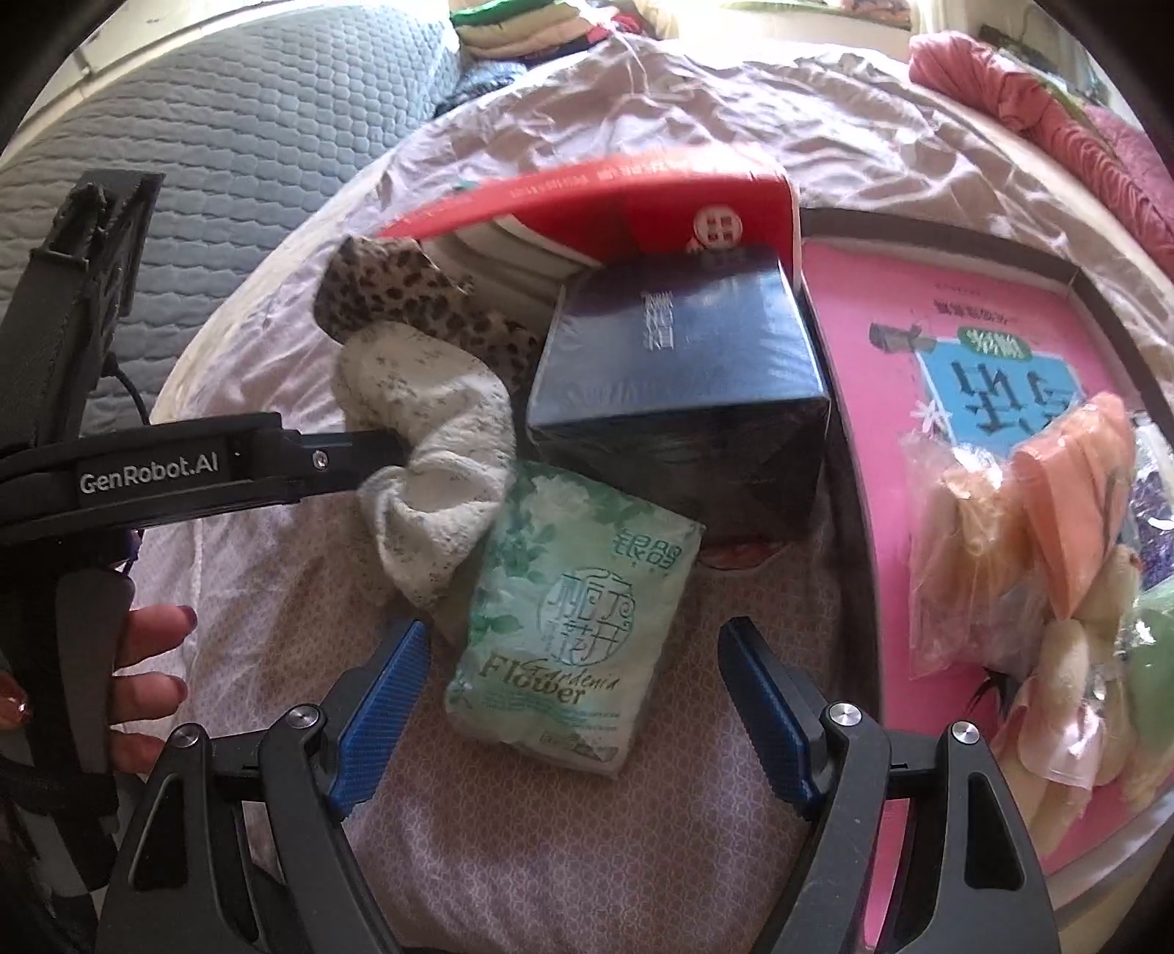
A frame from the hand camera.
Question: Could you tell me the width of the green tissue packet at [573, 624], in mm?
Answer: about 50 mm

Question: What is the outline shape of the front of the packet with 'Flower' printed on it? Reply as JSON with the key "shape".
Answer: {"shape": "rectangular"}

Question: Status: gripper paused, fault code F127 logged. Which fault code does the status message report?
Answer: F127

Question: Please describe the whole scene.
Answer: A gripper with two blue-padded fingers reaches over a patterned cloth holding a pale green packet, a dark box, a red box and some soft fabric items. On the right, several plastic-wrapped items lie on a pink printed surface with a dark rim. A second black gripper arm and a person's fingers are visible on the left, with grey quilted bedding behind.

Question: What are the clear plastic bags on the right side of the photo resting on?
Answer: A pink printed tray or box lid

